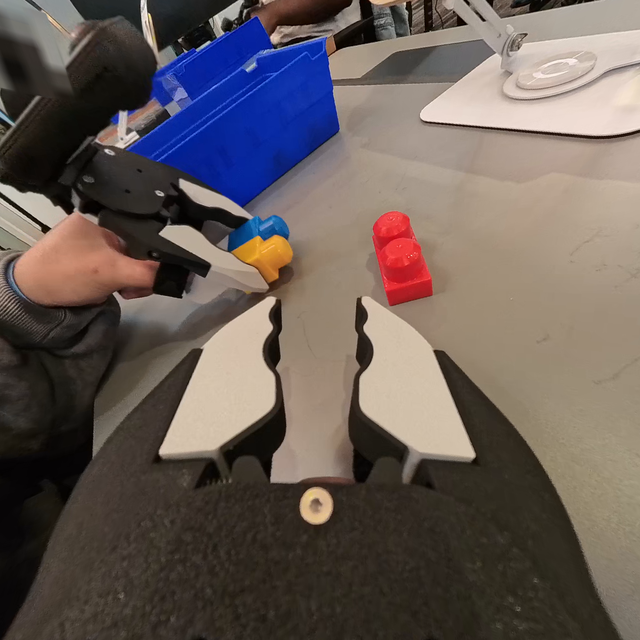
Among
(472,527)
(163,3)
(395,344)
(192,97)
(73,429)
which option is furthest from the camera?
(163,3)

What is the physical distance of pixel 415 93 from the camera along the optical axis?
1.279 ft

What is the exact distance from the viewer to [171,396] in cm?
7.5

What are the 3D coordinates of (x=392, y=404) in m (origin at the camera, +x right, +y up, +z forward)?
(0.020, -0.023, 0.073)

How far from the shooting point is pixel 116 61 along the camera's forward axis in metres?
0.133

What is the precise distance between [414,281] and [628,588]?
0.156m

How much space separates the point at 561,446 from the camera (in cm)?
12.3

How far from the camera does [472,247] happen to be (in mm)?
203

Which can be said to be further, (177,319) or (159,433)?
(177,319)

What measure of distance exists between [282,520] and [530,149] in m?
0.329

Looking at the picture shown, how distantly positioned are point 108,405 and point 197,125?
468 millimetres

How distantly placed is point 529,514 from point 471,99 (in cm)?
41.7

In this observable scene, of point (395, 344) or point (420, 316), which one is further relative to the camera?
point (420, 316)

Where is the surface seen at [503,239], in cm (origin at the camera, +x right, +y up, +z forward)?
(13.4, 5.9, 19.7)

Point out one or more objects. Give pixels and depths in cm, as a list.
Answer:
- grey table (485, 346): 16.0 cm
- blue bin (249, 131): 33.9 cm
- red block (403, 263): 17.2 cm

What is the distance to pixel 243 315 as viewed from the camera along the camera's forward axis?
11.1cm

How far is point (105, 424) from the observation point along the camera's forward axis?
0.813 ft

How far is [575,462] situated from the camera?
11.9 cm
